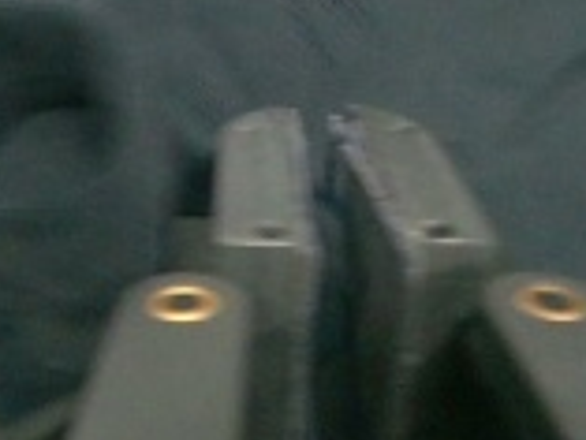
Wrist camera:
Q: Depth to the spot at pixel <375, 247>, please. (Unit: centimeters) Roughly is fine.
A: 9
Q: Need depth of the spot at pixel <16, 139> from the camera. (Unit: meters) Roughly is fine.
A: 0.11
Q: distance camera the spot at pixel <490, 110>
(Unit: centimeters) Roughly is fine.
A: 13
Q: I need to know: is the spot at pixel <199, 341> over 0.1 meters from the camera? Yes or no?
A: No.
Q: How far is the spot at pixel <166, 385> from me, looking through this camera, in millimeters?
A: 63
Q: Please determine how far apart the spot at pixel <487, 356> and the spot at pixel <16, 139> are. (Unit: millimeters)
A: 69
